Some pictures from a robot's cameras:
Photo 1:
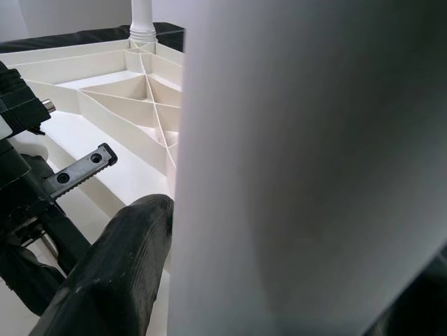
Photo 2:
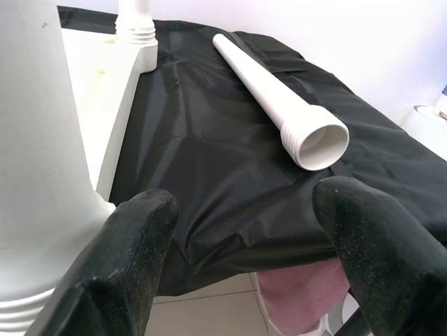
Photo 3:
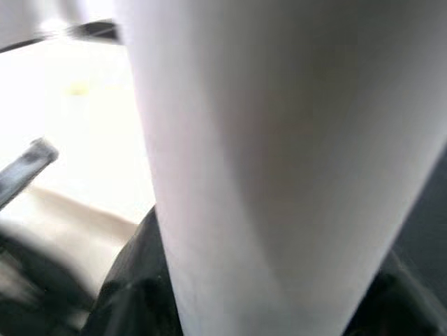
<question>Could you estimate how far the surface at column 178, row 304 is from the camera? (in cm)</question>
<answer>Roughly 6.2 centimeters.</answer>
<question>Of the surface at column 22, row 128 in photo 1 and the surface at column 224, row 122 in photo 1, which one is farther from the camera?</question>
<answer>The surface at column 22, row 128 in photo 1.</answer>
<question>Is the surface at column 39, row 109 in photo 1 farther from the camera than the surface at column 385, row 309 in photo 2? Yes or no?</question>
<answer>Yes.</answer>
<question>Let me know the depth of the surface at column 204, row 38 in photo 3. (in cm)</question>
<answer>Roughly 4.2 centimeters.</answer>
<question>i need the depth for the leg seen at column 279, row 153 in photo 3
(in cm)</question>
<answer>Roughly 4.8 centimeters.</answer>
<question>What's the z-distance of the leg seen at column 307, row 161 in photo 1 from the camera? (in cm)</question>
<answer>Roughly 4.8 centimeters.</answer>
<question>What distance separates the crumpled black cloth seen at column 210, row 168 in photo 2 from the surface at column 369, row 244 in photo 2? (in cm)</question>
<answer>Roughly 14.9 centimeters.</answer>
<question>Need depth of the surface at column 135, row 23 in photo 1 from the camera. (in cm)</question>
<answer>Roughly 52.1 centimeters.</answer>
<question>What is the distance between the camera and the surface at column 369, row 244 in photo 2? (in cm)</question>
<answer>Roughly 7.1 centimeters.</answer>
